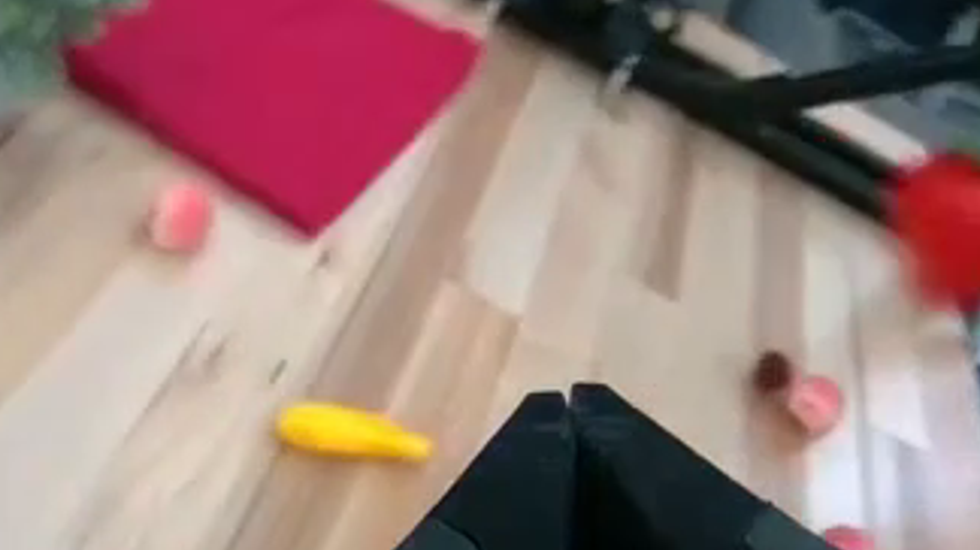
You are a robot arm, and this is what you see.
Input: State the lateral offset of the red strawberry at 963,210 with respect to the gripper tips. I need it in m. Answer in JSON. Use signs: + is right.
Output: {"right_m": 0.114}
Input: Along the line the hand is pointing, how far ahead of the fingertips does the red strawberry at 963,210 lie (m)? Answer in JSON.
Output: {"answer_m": 0.141}
